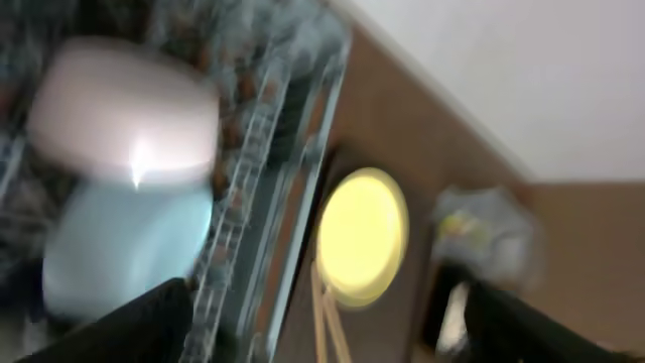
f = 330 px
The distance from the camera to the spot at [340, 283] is 0.466 m.
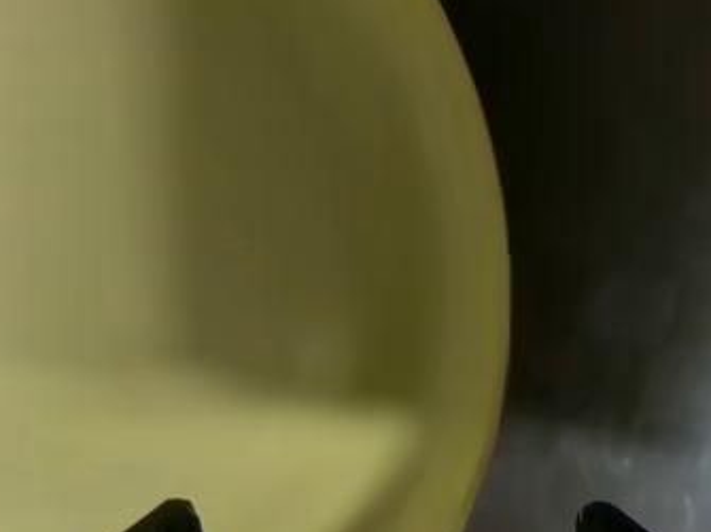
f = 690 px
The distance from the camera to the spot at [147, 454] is 0.135 m.
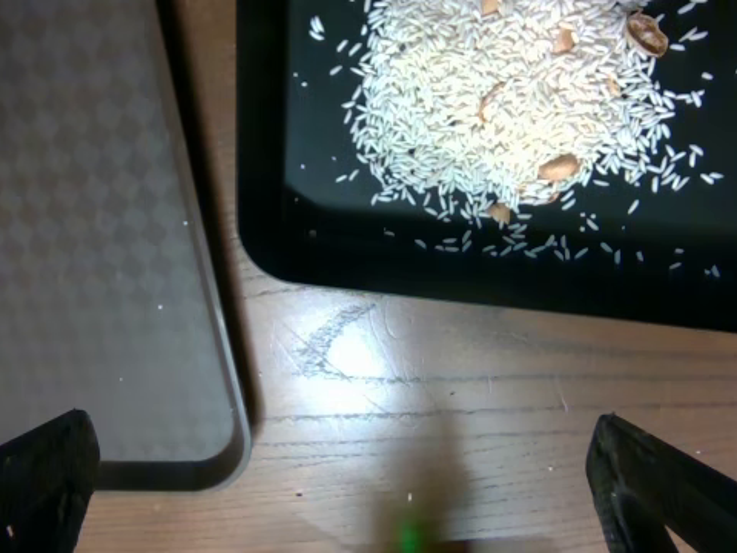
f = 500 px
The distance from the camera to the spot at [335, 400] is 0.285 m.
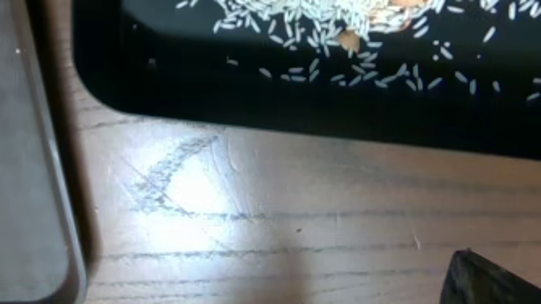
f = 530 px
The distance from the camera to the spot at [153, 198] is 0.276 m.
